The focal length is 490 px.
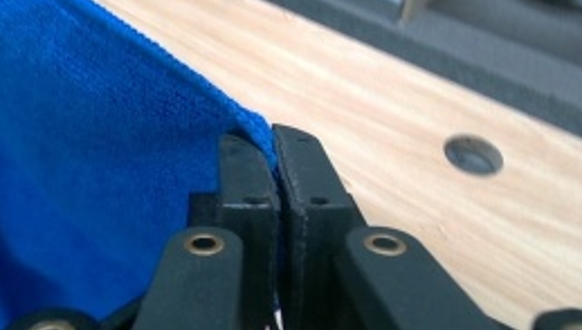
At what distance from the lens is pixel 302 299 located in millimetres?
81

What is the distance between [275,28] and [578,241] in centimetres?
36.7

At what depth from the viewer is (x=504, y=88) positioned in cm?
147.4

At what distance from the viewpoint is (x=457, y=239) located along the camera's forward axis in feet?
1.310

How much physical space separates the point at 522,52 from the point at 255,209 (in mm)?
1717

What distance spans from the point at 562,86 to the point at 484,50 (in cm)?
23.9

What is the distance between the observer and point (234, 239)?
0.070 m

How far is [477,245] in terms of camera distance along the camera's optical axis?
39.7 centimetres

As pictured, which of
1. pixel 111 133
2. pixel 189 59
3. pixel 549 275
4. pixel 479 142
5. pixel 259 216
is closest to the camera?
pixel 259 216

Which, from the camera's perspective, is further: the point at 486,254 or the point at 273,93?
the point at 273,93

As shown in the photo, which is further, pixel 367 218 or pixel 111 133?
pixel 367 218

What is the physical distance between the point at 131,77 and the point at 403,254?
86 mm

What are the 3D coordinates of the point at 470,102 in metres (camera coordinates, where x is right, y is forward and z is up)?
(0.176, 0.511, 0.064)

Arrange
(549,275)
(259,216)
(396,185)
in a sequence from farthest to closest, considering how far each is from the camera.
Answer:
(396,185) > (549,275) > (259,216)

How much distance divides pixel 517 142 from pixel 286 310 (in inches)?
17.57

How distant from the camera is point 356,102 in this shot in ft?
1.635

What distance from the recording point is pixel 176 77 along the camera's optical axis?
113 millimetres

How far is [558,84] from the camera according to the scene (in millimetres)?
1506

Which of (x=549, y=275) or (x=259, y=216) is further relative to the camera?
(x=549, y=275)

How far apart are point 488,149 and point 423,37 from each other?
1258 millimetres

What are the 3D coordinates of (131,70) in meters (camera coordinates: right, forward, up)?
(-0.042, 0.123, 0.025)

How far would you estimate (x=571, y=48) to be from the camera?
1.632m

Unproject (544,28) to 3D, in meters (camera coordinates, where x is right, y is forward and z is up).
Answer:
(0.824, 1.705, 0.454)
